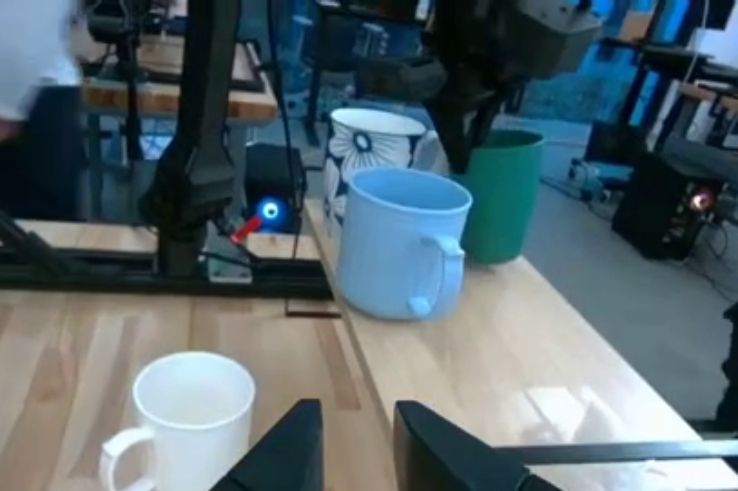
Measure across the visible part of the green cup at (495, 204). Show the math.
True span ≈ 11.3 cm
Edge pixels: (487, 264), (506, 129)
Apparent span = √((506 - 487)² + (264 - 129)²) = 136 px
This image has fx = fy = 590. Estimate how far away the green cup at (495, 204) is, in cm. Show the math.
Distance from the camera = focal length × true span / apparent span = 590 × 11.3 / 136 = 49.0 cm
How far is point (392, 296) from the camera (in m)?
0.405
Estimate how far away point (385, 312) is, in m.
0.416
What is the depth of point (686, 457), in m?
0.326
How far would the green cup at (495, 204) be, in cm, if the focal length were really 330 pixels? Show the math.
Distance from the camera = focal length × true span / apparent span = 330 × 11.3 / 136 = 27.4 cm
